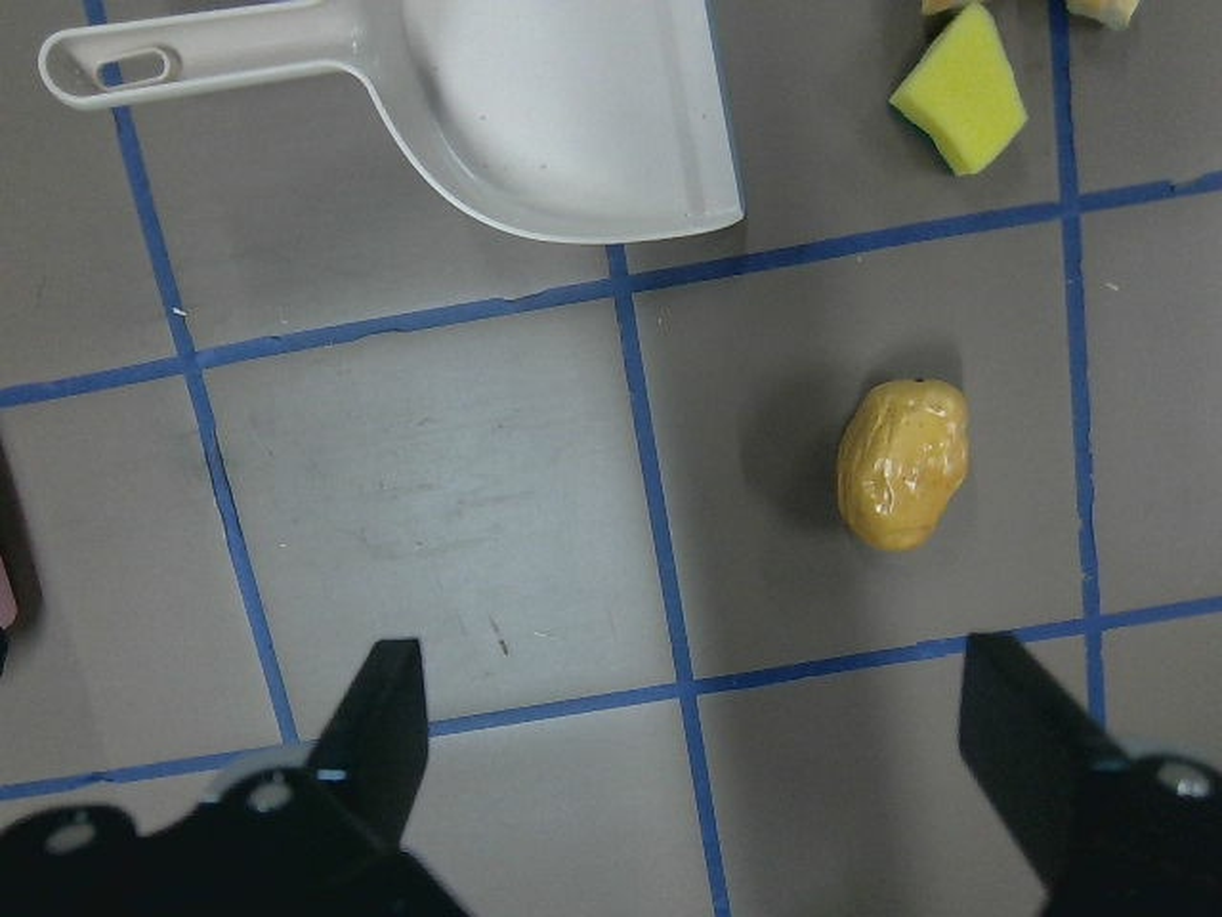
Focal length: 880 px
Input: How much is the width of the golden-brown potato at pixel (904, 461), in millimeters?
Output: 65 mm
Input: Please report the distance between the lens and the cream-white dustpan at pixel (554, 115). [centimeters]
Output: 44.1 cm
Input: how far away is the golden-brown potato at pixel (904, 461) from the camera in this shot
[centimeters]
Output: 44.2 cm
